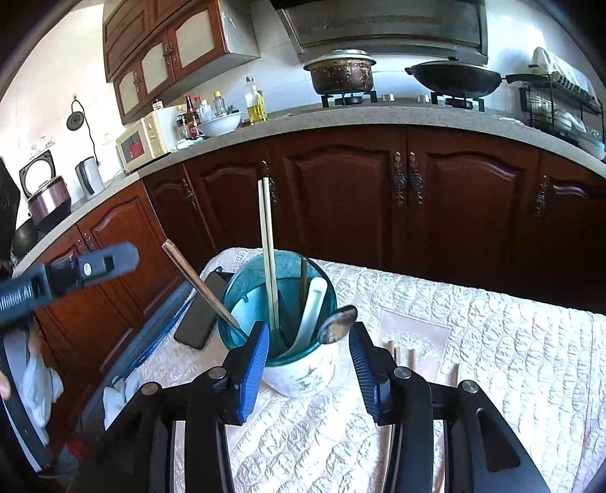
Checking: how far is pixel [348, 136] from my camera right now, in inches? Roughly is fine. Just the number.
21
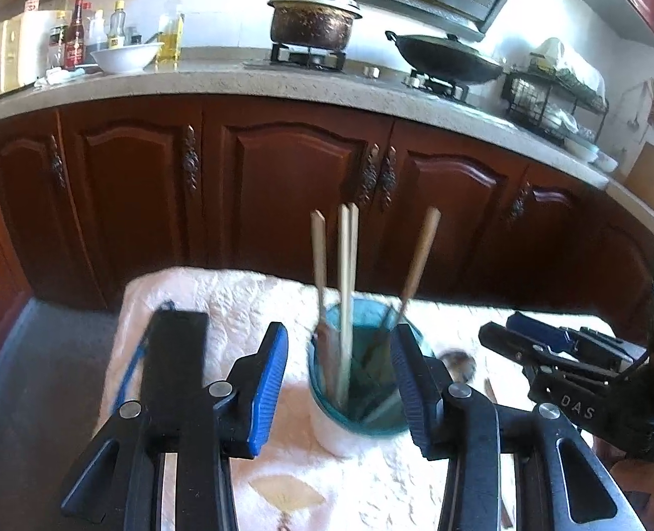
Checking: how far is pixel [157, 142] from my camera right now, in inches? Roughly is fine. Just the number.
22
